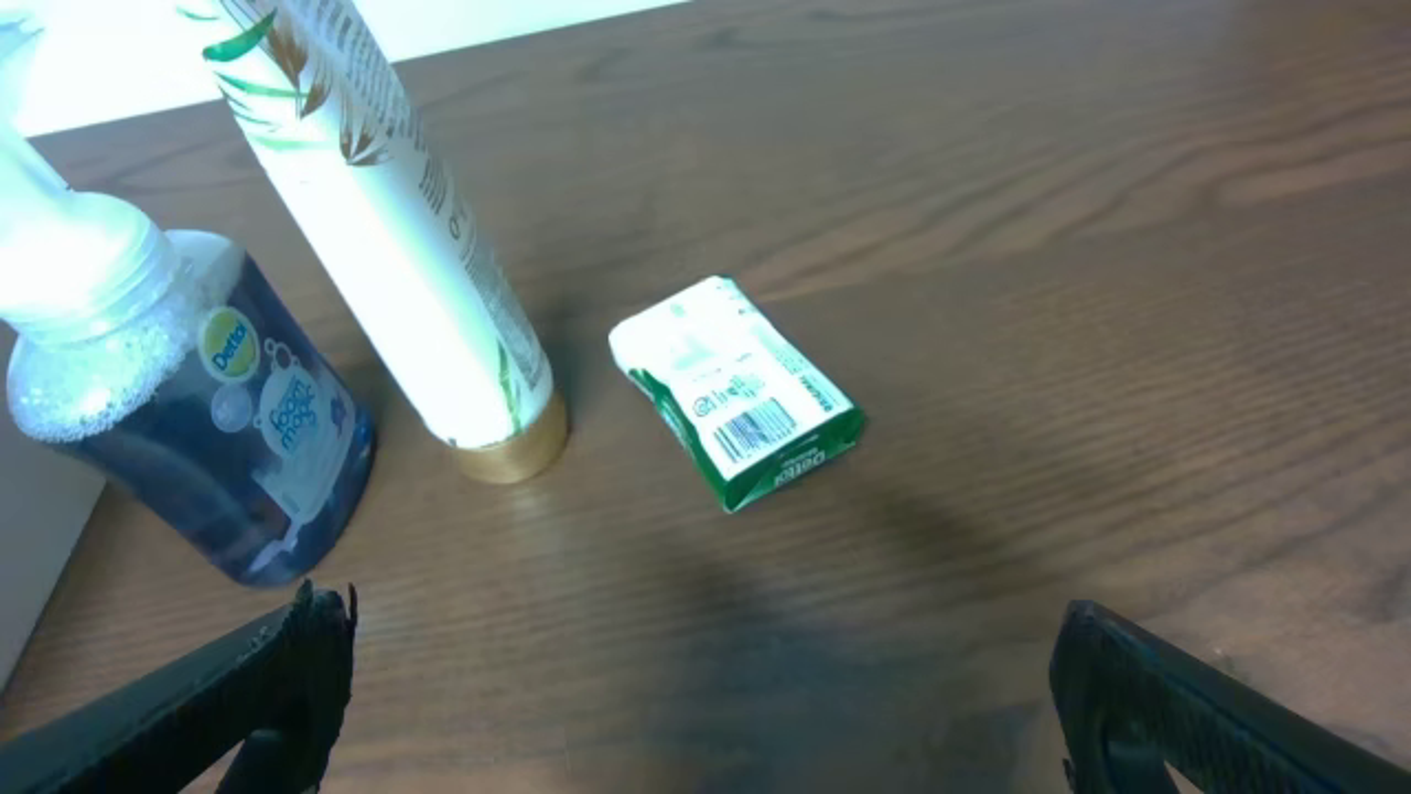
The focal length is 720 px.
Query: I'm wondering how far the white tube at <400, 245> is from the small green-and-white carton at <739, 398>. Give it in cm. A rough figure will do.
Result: 11 centimeters
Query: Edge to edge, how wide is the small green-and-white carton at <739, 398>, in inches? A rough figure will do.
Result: 2 inches
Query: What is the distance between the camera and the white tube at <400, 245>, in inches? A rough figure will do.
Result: 7 inches
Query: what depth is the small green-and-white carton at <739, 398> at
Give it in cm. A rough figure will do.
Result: 24 centimeters
